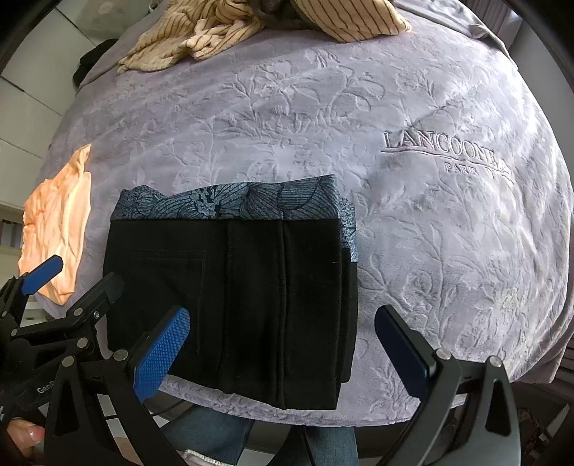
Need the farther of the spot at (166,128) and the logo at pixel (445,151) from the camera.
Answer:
the spot at (166,128)
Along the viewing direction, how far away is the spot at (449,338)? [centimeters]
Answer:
I'd say 17.2 centimeters.
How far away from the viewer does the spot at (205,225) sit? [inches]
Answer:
Maybe 7.7 inches.
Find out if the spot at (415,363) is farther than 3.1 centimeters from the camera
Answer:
yes
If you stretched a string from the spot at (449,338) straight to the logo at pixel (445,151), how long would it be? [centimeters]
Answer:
That's roughly 22.9 centimeters.
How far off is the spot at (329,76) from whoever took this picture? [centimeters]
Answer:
Depth: 23.7 centimeters.
